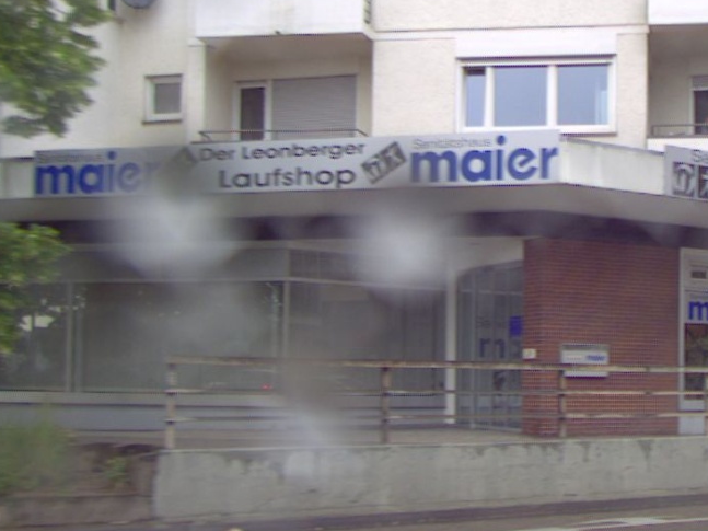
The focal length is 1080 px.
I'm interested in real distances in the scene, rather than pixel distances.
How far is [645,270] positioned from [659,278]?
271 millimetres

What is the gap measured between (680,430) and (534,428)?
2039 mm

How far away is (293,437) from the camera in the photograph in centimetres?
1346

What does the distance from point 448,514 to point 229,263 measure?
6.03 meters

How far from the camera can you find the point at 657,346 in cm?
1548

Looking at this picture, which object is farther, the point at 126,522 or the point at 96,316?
the point at 96,316

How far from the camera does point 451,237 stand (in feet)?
51.3

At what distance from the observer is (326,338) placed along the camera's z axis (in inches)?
653

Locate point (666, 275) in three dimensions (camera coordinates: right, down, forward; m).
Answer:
(4.65, 0.13, 15.62)

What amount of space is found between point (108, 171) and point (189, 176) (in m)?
1.20

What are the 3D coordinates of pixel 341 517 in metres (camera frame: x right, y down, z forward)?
(-0.11, 2.47, 10.95)

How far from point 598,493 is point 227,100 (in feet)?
42.2

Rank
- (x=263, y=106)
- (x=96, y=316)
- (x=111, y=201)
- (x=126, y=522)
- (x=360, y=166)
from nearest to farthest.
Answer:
(x=126, y=522), (x=360, y=166), (x=111, y=201), (x=96, y=316), (x=263, y=106)

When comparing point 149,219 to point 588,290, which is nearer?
point 588,290

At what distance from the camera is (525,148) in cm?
1337

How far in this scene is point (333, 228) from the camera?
618 inches

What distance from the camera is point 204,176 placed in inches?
581

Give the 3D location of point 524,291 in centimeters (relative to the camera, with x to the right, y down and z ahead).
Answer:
(240, 35, 1496)

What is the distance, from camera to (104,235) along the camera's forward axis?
16930 millimetres

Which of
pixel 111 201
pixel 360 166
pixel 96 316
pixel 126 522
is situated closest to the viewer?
pixel 126 522

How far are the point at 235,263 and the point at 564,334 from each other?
492 cm

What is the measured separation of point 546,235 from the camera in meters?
14.8

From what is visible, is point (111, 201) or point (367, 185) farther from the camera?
point (111, 201)
